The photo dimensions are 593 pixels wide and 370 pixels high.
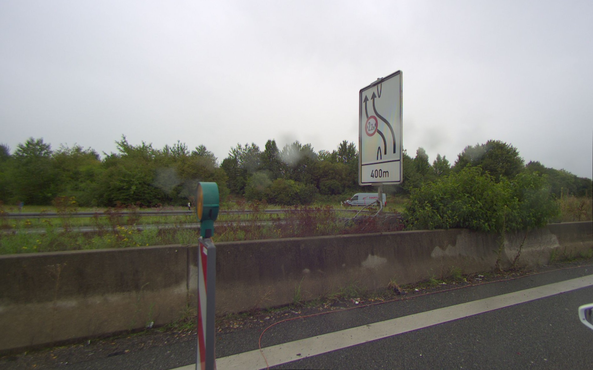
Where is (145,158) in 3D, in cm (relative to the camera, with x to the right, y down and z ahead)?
(-1849, -334, 3661)

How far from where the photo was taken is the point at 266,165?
63691mm

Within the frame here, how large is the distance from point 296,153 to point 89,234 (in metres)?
59.1

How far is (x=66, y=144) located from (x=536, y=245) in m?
45.4

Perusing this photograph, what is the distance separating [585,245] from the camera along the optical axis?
23.6 feet

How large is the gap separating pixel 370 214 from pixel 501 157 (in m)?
47.5

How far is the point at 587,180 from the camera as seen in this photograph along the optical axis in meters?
63.3

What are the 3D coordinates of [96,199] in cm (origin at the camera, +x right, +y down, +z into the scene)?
(-2042, 114, 3072)

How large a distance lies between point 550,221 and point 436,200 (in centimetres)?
346

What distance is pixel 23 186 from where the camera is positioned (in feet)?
116

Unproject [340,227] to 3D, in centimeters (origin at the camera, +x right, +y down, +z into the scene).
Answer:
(72, 67, 524)

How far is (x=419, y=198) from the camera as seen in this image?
579 cm

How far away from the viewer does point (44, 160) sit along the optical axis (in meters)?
32.9

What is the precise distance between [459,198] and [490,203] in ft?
1.84

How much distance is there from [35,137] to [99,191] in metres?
11.8

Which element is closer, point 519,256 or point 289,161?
point 519,256

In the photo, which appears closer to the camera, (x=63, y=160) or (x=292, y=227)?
(x=292, y=227)

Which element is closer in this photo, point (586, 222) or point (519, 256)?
point (519, 256)

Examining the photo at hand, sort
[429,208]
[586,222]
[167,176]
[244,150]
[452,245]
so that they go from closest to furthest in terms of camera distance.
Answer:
1. [452,245]
2. [429,208]
3. [586,222]
4. [167,176]
5. [244,150]

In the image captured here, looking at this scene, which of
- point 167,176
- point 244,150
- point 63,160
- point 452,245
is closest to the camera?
point 452,245

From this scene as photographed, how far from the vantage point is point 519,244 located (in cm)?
644

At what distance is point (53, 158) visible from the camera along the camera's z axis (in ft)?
115

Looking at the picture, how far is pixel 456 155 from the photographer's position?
64884 mm
